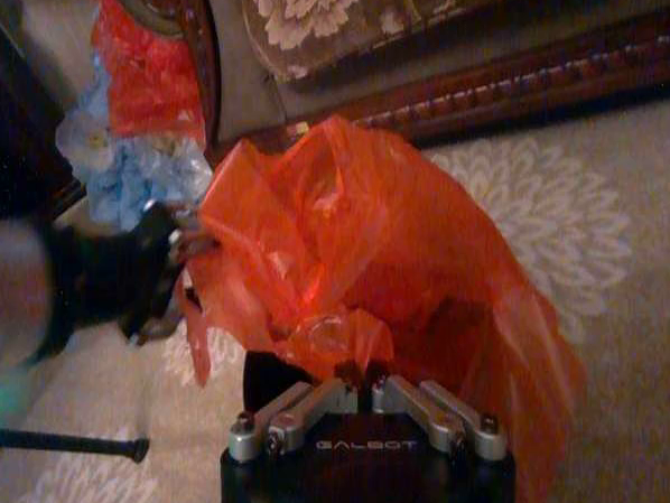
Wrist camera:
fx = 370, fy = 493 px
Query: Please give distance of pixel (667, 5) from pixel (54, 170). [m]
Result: Pixel (667, 5) and pixel (54, 170) sit about 2.193 m from each other.
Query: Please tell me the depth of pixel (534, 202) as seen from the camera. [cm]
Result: In camera coordinates, pixel (534, 202) has a depth of 65.5 cm.
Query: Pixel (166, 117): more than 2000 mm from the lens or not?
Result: nope
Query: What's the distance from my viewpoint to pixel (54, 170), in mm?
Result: The distance between the lens and pixel (54, 170) is 1731 mm.
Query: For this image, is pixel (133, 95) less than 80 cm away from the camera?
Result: nope
